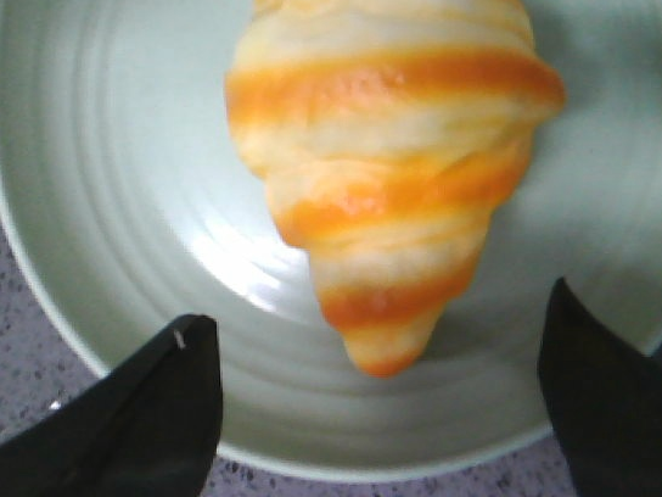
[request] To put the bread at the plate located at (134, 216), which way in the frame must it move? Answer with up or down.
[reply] down
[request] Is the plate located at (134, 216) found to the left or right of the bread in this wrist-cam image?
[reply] left
